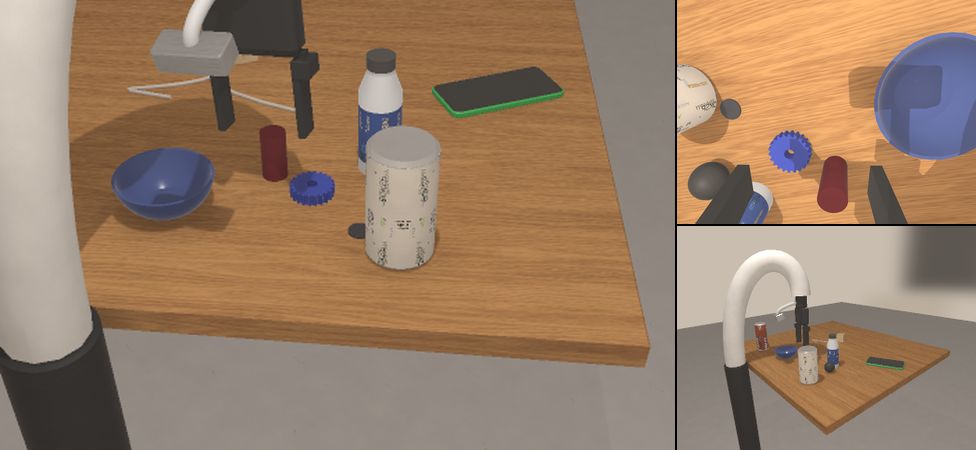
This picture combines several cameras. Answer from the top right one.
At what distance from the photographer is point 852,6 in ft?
0.558

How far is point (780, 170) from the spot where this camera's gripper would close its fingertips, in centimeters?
11.2

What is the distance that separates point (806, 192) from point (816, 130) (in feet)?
0.272

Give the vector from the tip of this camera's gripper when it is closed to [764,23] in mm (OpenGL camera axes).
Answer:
(-49, 129, -55)

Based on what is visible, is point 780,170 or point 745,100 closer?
point 745,100

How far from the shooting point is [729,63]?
0.196m

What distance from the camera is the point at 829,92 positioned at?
19.4 cm

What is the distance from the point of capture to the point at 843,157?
21.4 centimetres

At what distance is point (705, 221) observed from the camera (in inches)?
3.27

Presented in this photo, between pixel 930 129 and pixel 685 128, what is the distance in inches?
9.20

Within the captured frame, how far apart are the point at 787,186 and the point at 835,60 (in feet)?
0.524

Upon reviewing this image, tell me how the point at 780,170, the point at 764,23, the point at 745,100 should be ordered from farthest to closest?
the point at 780,170, the point at 745,100, the point at 764,23

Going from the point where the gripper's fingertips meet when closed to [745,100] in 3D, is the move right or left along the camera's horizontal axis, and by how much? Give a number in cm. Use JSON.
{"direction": "left", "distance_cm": 7.7}

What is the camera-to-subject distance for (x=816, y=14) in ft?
0.573

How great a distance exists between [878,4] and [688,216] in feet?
1.151

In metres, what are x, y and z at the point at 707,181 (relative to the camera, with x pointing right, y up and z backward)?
(-0.124, -0.073, -0.197)

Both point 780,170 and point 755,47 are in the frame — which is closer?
point 755,47

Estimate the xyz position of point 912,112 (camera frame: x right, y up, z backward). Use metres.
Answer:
(0.086, 0.000, -0.188)

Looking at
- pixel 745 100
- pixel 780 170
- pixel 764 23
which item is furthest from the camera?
pixel 780 170

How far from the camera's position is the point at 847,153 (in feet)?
0.695

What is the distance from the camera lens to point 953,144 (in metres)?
0.168

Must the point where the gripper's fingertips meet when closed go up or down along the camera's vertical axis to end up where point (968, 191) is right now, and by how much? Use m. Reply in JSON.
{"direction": "down", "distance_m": 0.044}

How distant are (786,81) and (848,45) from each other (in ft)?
0.234

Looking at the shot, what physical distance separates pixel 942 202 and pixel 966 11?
200 millimetres

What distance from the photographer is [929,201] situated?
21.9cm

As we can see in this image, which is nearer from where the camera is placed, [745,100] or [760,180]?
[745,100]

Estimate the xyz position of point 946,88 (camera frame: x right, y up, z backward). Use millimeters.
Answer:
(113, 22, -178)
